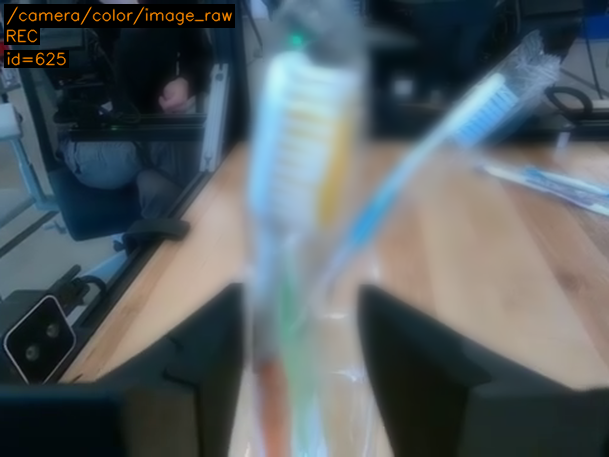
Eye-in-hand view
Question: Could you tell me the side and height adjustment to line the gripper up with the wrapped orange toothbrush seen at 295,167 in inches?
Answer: 0.1 inches to the left and 1.4 inches up

